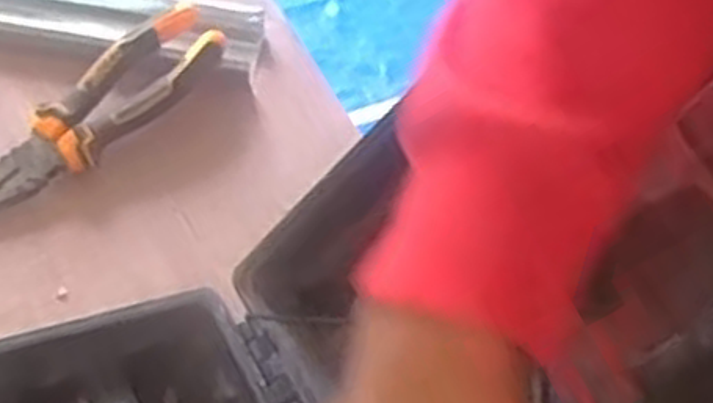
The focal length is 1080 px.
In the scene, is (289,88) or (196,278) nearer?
(196,278)

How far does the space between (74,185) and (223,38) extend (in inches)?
5.48

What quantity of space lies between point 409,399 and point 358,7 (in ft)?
5.186

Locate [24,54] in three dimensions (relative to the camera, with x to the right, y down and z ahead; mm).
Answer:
(-228, -101, 740)

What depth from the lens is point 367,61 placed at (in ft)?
5.871

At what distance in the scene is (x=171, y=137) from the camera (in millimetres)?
722

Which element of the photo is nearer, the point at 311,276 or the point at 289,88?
the point at 311,276

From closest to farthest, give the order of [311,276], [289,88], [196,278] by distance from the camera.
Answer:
[311,276] < [196,278] < [289,88]

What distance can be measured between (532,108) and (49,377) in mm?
327

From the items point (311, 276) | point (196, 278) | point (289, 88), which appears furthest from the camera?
point (289, 88)

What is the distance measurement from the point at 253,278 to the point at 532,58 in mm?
305

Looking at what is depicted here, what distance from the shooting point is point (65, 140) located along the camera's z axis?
2.197 ft

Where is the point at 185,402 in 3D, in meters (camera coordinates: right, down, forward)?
(-0.095, 0.111, 0.586)

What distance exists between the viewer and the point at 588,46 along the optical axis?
0.314 metres

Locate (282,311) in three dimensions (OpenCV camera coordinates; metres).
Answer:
(-0.041, 0.061, 0.599)

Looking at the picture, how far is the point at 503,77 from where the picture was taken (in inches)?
12.41

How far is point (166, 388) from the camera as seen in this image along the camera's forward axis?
0.584 m

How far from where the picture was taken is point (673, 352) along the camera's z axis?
48.4 centimetres

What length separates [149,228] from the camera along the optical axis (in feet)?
2.230

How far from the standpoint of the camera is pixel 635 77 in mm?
321

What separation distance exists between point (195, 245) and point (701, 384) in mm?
323

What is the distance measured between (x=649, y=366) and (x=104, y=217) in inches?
13.98
